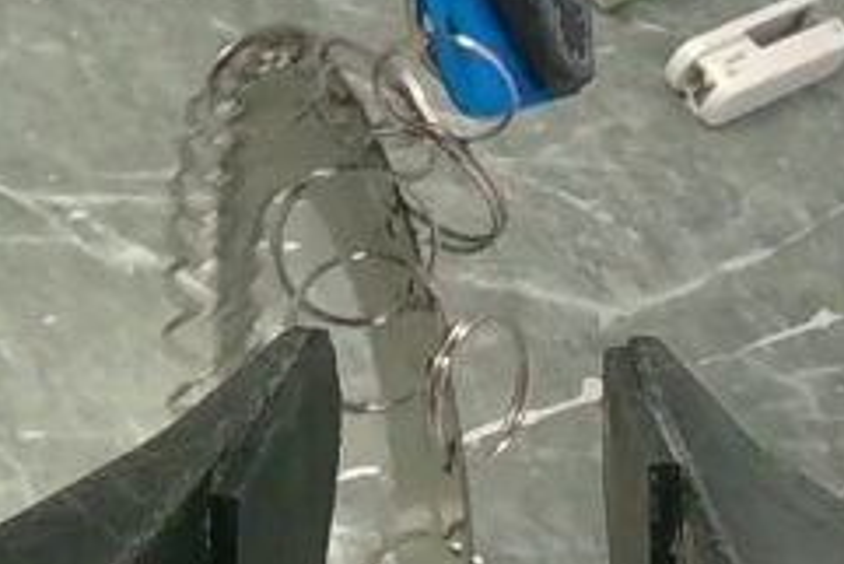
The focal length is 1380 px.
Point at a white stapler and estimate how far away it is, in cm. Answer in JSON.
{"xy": [751, 61], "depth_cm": 66.4}
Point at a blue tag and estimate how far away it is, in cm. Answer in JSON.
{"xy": [453, 5], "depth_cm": 17.0}
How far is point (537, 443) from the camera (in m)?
0.529
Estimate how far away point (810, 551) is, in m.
0.084
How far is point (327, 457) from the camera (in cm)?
15.1
